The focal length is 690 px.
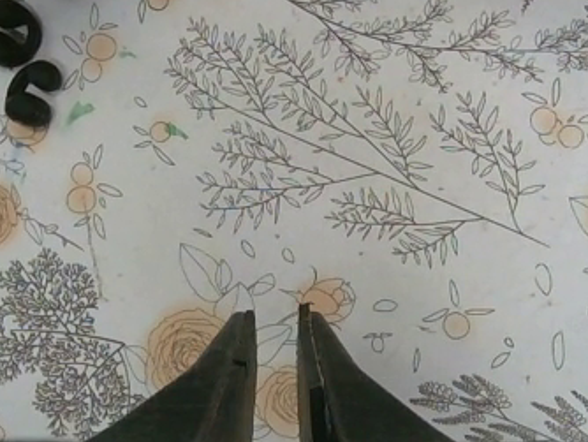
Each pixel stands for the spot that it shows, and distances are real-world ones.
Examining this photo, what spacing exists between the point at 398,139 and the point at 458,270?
5.1 centimetres

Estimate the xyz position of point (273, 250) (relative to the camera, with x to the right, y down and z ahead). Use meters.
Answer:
(-0.008, 0.011, 0.257)

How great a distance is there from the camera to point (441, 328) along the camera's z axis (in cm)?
24.4

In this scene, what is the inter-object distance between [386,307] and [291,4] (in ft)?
0.385

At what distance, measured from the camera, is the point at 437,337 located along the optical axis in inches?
9.61

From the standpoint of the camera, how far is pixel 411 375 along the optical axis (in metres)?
0.245

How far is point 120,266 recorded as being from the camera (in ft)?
0.882

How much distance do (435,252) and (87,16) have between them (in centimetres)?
16.5

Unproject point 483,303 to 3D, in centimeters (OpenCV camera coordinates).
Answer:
(6.6, 2.9, 24.2)

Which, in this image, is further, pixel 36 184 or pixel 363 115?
pixel 36 184

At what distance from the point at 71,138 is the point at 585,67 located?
19.3 cm

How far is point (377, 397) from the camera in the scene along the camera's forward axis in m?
0.097

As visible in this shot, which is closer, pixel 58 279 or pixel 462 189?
pixel 462 189

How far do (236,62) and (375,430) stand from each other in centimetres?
20.2

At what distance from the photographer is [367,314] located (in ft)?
0.818

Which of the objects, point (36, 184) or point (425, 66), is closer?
point (425, 66)

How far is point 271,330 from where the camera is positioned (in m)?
0.256

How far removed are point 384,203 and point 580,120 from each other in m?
0.072

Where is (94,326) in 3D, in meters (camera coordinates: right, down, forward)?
(-0.079, 0.042, 0.270)

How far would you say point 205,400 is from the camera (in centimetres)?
9.3

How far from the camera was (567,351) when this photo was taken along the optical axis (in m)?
0.235
